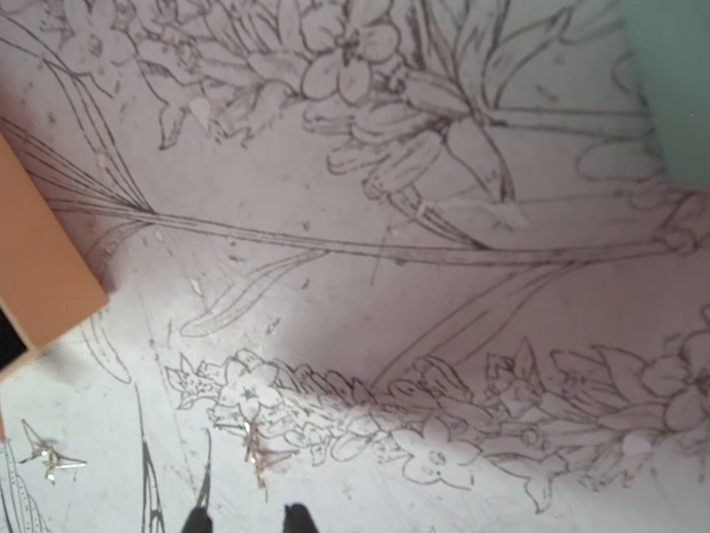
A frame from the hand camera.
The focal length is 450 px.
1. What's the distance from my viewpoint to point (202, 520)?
Estimated at 0.083 meters.
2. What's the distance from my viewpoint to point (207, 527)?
Estimated at 0.083 meters.
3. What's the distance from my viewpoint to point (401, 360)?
Estimated at 0.120 meters.
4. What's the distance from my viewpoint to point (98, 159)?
Estimated at 0.108 meters.
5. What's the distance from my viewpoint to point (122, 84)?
Estimated at 0.103 meters.
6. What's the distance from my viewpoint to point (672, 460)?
Estimated at 0.123 meters.
